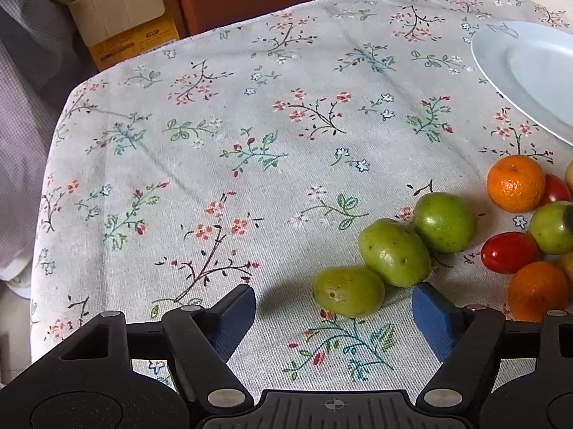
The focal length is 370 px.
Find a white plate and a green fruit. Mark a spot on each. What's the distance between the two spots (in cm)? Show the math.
White plate: pixel (534, 64), depth: about 27.7 cm
Green fruit: pixel (394, 251), depth: about 16.0 cm
Gap across the image: about 20.7 cm
Depth gap = 27.7 - 16.0 = 11.7 cm
Total distance = sqrt(gap across the image^2 + depth gap^2) = sqrt(20.7^2 + 11.7^2) = 23.8 cm
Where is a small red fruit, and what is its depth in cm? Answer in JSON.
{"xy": [506, 251], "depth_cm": 16.1}
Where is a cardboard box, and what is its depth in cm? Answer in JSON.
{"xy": [121, 19], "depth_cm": 37.1}
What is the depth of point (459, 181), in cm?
20.6
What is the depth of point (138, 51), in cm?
43.0
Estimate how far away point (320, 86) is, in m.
0.27
